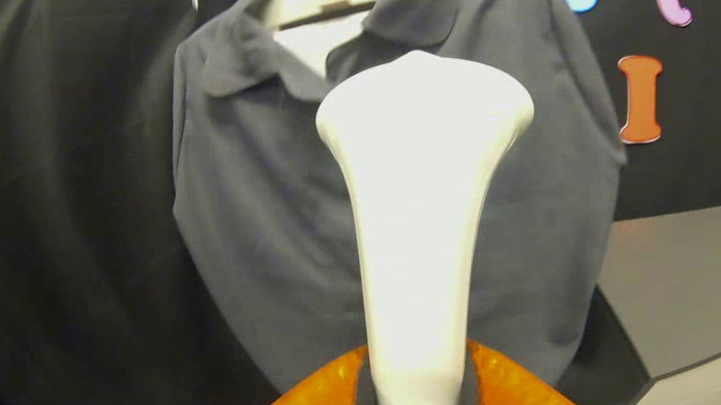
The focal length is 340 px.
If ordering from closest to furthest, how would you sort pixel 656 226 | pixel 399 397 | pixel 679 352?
pixel 399 397
pixel 679 352
pixel 656 226

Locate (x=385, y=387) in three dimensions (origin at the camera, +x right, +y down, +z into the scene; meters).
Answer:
(0.006, 0.071, 0.097)

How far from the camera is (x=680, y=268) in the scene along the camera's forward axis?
241mm

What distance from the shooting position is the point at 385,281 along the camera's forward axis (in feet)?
0.343

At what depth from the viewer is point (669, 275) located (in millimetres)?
237

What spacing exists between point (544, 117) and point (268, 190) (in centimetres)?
21.3

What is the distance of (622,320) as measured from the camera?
8.21 inches

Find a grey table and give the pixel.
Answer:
(707, 277)

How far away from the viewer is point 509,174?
219mm

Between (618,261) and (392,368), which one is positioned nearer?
(392,368)

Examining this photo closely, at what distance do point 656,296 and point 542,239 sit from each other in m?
0.166

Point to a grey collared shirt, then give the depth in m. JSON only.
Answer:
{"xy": [262, 206], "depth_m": 0.255}

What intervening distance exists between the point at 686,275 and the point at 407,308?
1.173ft

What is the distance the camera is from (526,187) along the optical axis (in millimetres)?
219

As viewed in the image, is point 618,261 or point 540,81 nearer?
point 540,81

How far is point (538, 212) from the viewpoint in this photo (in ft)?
0.715

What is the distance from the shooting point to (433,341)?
9.7cm

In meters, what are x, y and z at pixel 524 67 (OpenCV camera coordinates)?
(0.113, -0.112, 0.202)

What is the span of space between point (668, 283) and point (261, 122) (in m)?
0.420
